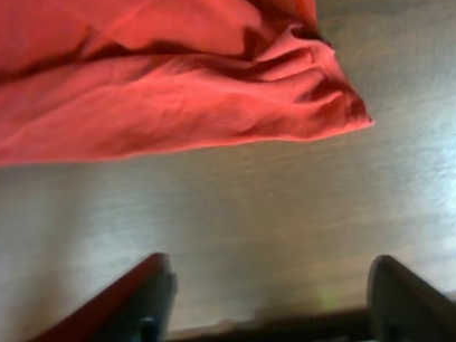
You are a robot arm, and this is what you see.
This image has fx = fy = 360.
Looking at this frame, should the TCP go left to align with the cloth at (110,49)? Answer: yes
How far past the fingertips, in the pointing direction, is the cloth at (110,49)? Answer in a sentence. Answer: For the fingertips to be even with the cloth at (110,49), the arm must advance 22.3 cm.
